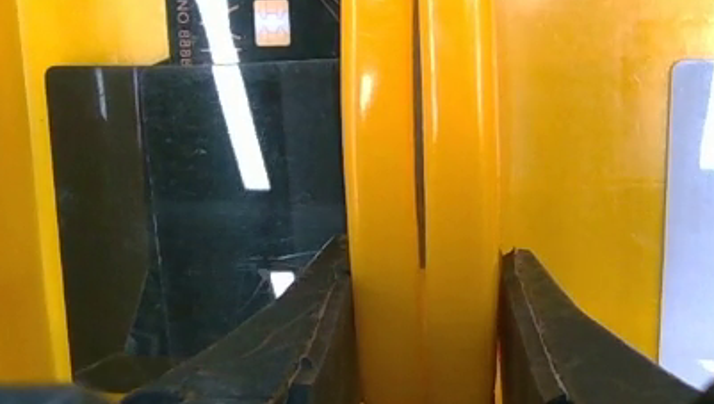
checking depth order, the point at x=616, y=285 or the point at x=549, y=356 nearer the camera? the point at x=549, y=356
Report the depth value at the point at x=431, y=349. 128 mm
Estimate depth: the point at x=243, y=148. 218 mm
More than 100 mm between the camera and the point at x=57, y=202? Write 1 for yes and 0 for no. 1
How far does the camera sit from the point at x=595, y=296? 206 mm
